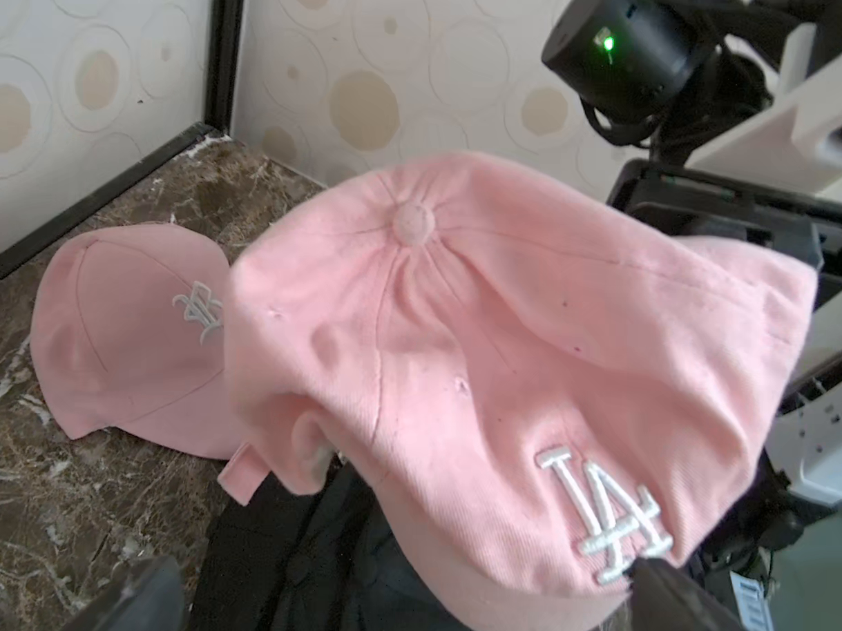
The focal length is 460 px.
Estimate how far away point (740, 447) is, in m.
0.133
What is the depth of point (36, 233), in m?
0.487
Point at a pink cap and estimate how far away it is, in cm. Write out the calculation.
Position in the image: (127, 311)
Edge pixels: (122, 227), (140, 436)
Span in the image = sqrt((140 - 122)^2 + (436 - 227)^2) = 210 px
Actual span: about 16.3 cm
Distance from the camera = focal length * actual span / span in the image = 460 * 16.3 / 210 = 35.7 cm
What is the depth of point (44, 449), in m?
0.355
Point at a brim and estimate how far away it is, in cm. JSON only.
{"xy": [196, 426], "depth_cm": 38.9}
